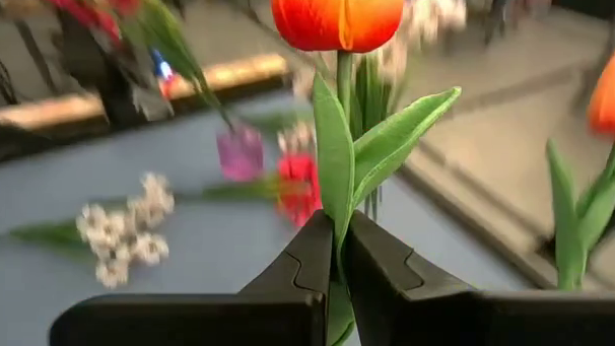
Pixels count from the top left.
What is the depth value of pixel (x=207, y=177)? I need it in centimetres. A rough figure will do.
53 centimetres
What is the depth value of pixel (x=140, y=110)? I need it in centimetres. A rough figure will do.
61 centimetres
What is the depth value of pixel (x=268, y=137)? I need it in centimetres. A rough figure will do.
62 centimetres
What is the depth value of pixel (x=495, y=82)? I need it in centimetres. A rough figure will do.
267 centimetres
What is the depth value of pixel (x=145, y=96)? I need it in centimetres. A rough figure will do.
61 centimetres
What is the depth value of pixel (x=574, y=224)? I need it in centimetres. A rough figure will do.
19 centimetres
